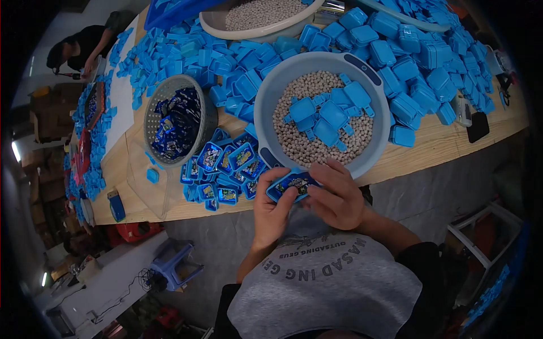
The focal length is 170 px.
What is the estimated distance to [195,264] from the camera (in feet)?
5.719

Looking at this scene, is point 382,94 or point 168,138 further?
point 168,138

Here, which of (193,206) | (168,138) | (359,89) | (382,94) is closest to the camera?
(382,94)

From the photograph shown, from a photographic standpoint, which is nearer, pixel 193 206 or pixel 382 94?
pixel 382 94

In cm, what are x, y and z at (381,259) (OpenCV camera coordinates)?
(14.1, 10.7, 17.1)

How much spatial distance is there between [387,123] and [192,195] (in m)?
0.524

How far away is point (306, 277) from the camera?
198mm

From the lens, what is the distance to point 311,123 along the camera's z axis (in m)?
0.348

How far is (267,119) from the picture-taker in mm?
345

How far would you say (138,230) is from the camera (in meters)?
1.416

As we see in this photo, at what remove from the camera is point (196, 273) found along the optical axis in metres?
1.646

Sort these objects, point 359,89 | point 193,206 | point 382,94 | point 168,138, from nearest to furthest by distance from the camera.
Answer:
point 382,94 < point 359,89 < point 168,138 < point 193,206

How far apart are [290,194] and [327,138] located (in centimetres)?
17.7

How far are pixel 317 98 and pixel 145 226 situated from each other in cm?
200.6

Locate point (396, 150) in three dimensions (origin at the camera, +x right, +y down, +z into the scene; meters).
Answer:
(0.299, -0.061, 0.335)

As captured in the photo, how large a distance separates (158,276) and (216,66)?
173.8 cm

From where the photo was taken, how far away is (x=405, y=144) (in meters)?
0.289

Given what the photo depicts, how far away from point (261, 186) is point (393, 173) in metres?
0.323

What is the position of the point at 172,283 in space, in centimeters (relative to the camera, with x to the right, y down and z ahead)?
(-93.9, 102.4, 122.1)

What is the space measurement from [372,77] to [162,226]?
2378 mm

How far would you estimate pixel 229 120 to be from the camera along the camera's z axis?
432mm

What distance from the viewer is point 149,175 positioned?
54.1 cm
